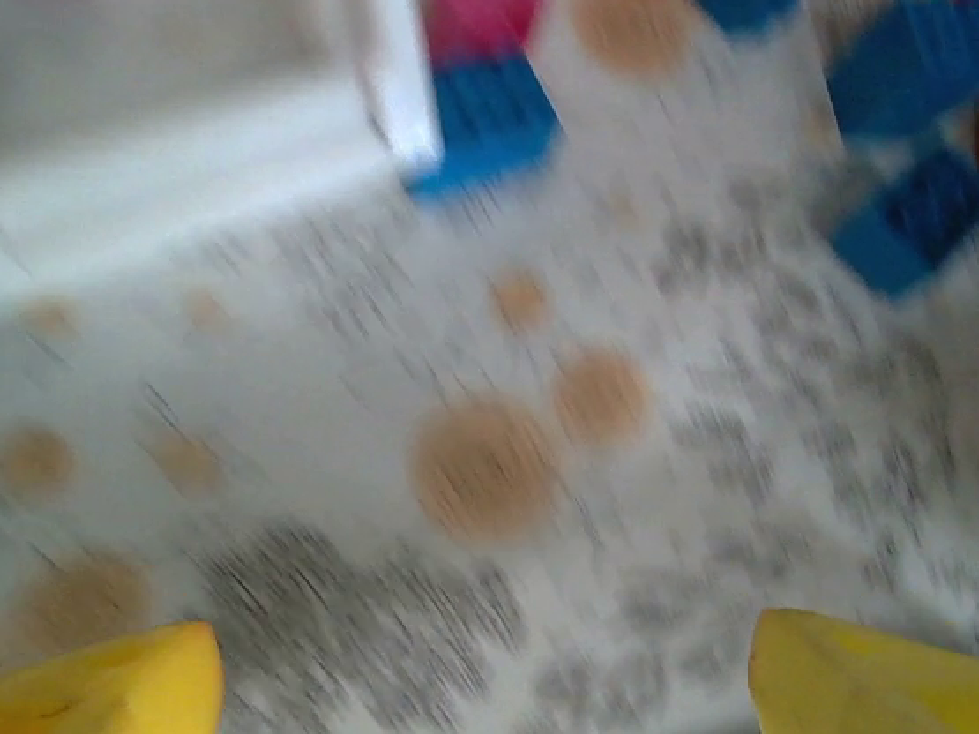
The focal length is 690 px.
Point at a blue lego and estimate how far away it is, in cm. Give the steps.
Pixel: (498, 120)
Edges: (454, 65), (490, 178)
Size in pixels = √((490 - 454)² + (178 - 65)²) = 119 px
Physical size ≈ 3.4 cm
Depth = focal length × physical size / size in pixels = 690 × 3.4 / 119 = 19.7 cm
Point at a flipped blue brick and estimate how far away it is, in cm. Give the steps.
Pixel: (902, 235)
Edges: (890, 186), (948, 255)
Size in pixels = √((948 - 890)² + (255 - 186)²) = 90 px
Physical size ≈ 2.9 cm
Depth = focal length × physical size / size in pixels = 690 × 2.9 / 90 = 22.2 cm
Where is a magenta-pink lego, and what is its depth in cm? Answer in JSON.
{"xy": [484, 18], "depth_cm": 19.8}
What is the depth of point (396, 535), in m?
0.183
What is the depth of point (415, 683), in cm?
17.3
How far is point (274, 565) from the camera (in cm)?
17.5
